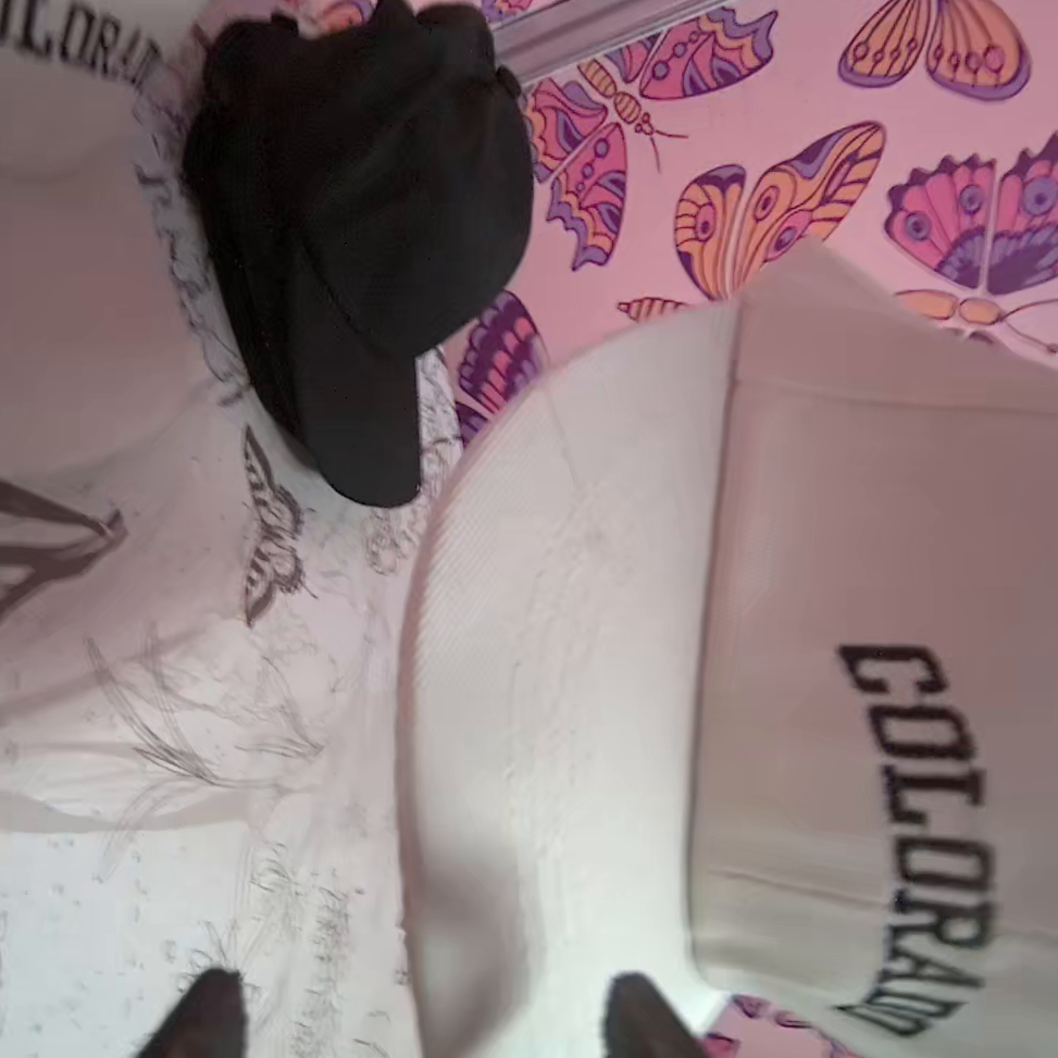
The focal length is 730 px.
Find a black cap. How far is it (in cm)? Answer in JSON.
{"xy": [359, 138], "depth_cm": 29.6}
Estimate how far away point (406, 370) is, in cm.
42.9
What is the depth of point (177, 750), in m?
0.273
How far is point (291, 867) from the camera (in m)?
0.332
